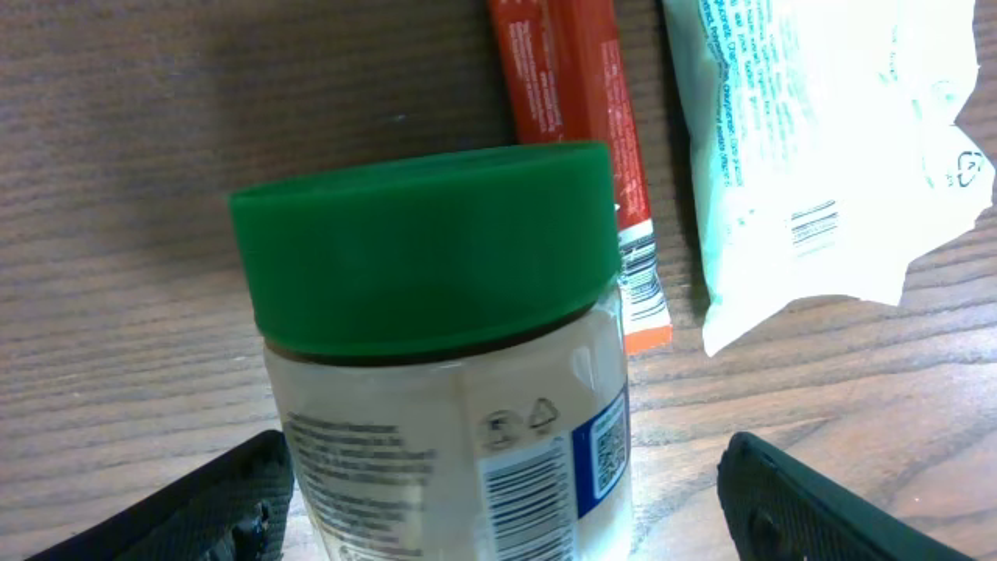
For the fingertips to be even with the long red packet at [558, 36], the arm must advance 4.4 cm.
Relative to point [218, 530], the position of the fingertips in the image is higher.
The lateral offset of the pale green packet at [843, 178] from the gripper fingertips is 7.9 cm right.
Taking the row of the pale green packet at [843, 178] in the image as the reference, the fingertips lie below it.
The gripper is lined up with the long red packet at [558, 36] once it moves 1.2 cm right and 7.2 cm up.
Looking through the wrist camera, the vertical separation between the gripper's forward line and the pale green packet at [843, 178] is 4.3 cm up.
